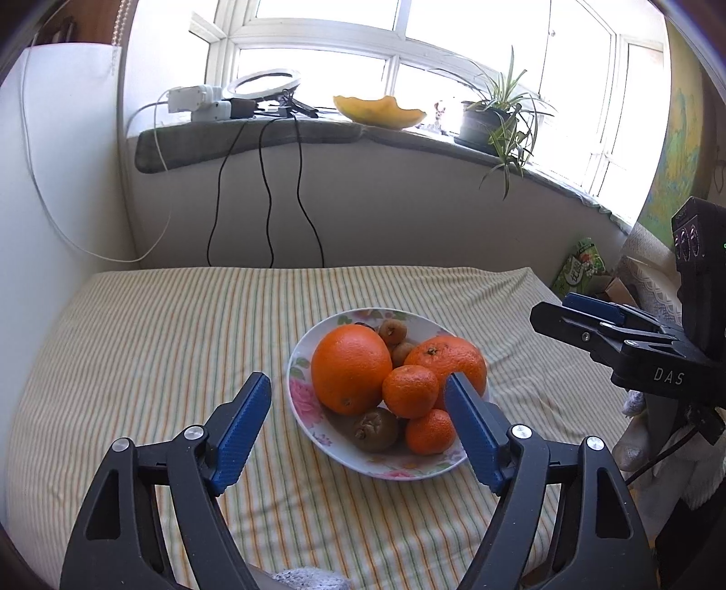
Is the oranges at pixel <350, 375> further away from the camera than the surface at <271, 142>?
No

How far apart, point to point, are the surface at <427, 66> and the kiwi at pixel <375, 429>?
Approx. 132.8 centimeters

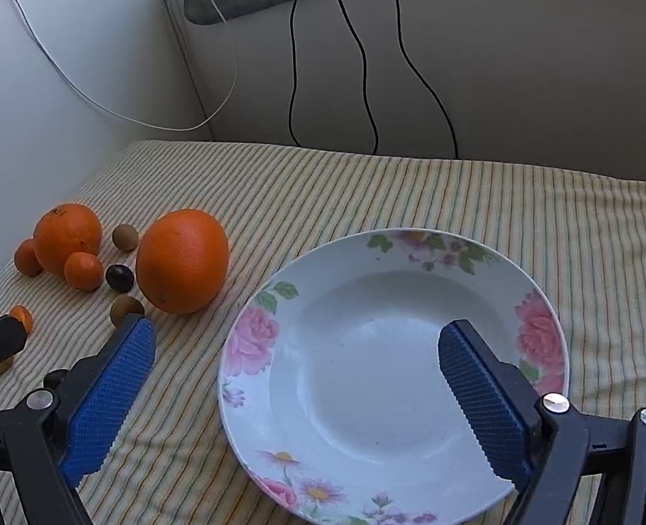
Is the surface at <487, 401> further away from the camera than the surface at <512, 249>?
No

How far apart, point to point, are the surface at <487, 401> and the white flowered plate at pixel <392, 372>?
Approx. 12.9 centimeters

